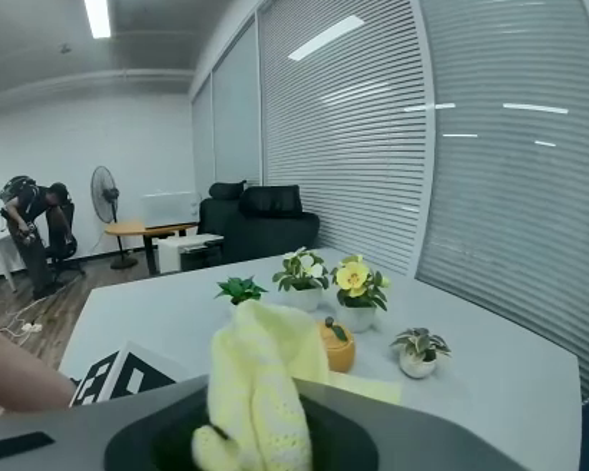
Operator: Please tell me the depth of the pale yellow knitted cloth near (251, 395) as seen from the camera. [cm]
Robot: 6.8
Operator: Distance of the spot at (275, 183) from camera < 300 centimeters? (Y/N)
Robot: Y
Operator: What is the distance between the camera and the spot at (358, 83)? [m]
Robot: 0.843
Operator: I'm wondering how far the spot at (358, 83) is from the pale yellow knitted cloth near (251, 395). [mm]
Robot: 1084
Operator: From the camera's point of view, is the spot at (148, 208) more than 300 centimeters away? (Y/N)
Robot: N
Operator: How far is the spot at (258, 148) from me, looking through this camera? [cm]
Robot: 155.6
